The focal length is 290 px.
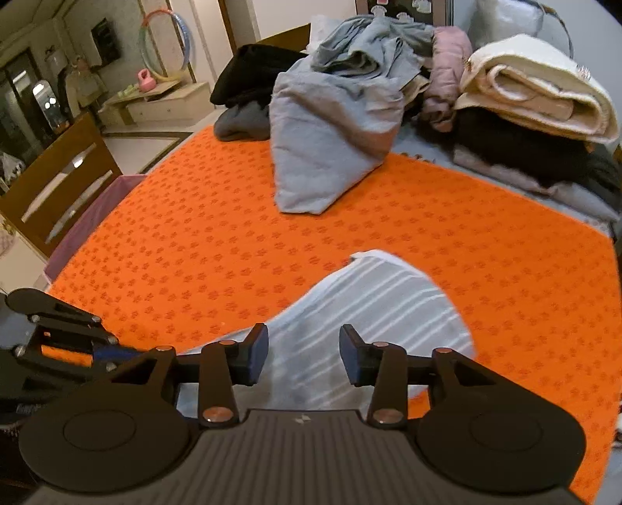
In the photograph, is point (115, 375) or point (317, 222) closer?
point (115, 375)

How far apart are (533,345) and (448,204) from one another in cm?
19.8

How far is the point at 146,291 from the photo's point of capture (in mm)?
316

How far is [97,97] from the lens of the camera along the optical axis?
9.894 feet

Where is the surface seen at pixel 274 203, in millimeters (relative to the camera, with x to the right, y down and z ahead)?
(-38, -75, 371)

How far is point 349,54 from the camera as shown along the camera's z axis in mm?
294

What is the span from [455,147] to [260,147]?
314 millimetres

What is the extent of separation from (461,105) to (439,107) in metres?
0.039

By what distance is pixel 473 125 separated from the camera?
307 millimetres

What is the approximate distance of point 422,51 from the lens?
352mm

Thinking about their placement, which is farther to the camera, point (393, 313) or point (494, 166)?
point (494, 166)

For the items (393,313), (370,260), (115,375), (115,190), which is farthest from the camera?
(115,190)

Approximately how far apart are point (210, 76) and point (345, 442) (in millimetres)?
3034

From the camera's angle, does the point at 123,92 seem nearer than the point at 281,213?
No

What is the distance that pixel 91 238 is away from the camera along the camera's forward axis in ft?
1.311

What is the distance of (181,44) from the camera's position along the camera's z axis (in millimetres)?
2031

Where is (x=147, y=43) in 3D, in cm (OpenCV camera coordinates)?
(-170.4, -238.3, 213.0)

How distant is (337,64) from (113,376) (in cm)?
40.1

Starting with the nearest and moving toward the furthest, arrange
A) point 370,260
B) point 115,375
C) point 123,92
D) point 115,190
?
point 115,375
point 370,260
point 115,190
point 123,92

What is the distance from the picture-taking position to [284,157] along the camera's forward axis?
333mm

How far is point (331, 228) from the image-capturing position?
328 millimetres

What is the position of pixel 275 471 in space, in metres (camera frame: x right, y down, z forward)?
(-0.005, 0.037, 0.041)

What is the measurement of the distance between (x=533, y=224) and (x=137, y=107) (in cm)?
363.2
